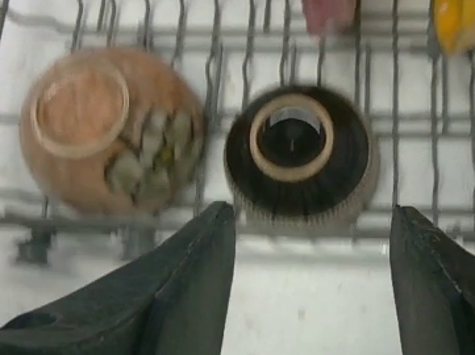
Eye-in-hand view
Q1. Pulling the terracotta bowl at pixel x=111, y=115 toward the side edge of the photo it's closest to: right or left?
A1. Left

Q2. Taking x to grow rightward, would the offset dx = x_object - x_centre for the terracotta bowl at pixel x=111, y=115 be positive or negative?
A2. Negative

